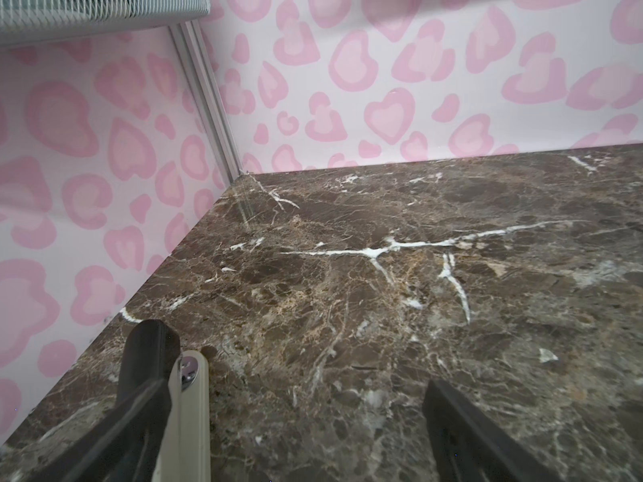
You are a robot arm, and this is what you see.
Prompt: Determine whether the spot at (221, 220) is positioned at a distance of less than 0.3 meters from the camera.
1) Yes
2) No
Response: 2

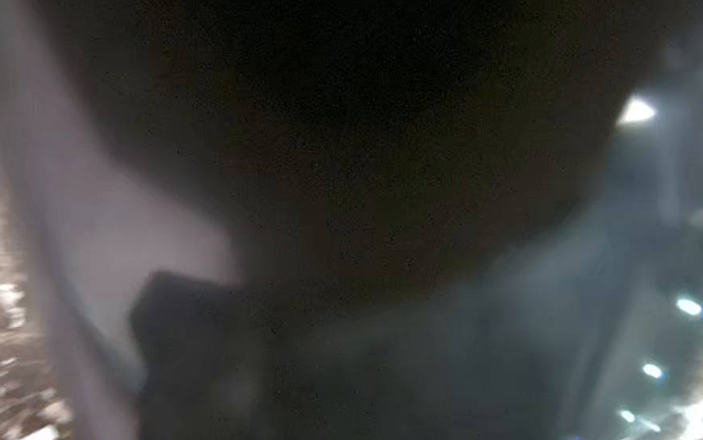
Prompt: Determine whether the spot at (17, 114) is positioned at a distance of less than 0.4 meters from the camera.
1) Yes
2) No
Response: 1

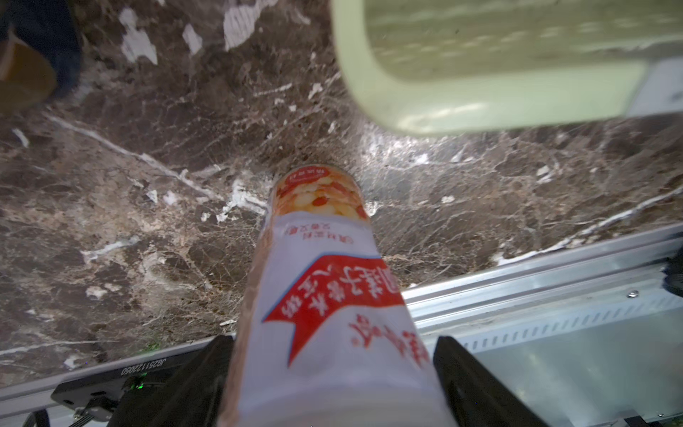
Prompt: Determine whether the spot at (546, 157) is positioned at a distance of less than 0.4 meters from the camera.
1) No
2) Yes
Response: 2

